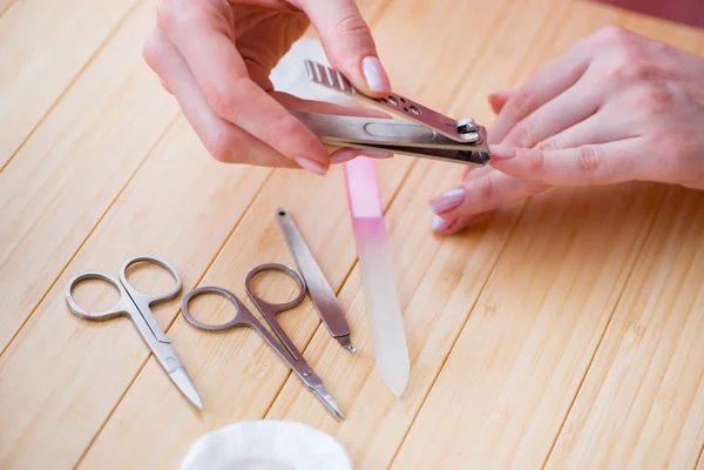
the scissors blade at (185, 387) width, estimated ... 0.6 centimetres
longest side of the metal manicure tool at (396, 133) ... 7.8 centimetres
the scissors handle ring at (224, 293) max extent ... 3.0 centimetres
